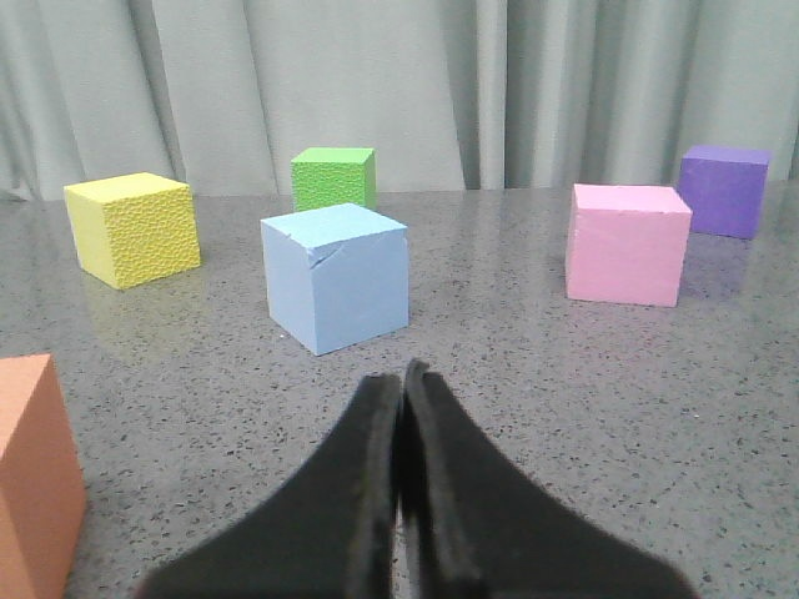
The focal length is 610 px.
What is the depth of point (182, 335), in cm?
34.5
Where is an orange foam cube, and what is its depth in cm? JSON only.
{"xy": [36, 468], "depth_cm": 17.7}
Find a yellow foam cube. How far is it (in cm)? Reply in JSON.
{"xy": [132, 227], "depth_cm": 40.0}
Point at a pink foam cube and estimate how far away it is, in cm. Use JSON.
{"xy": [627, 243], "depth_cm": 36.1}
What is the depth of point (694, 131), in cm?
67.4
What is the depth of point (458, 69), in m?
0.615
